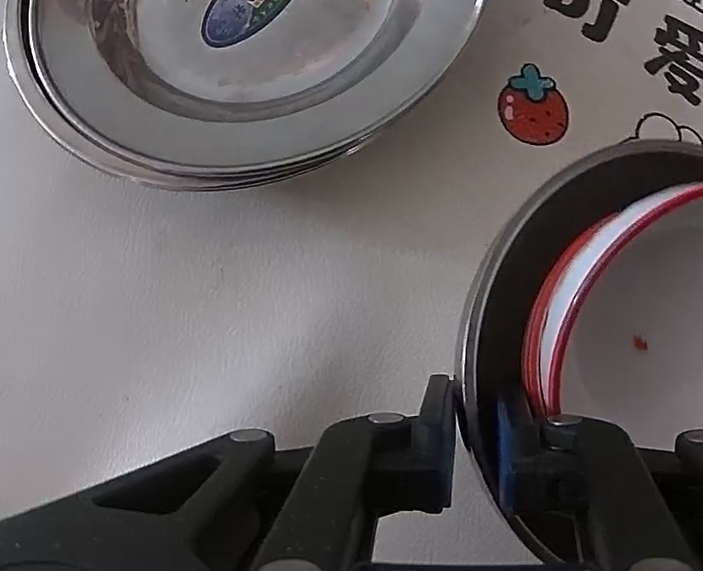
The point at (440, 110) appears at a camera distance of 8 inches.
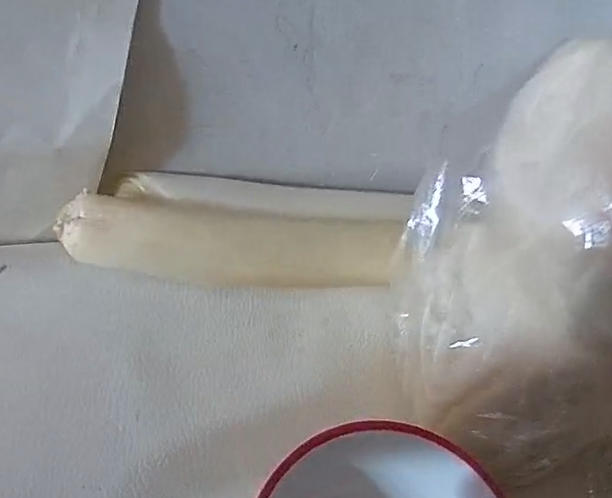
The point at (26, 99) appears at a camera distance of 7 inches.
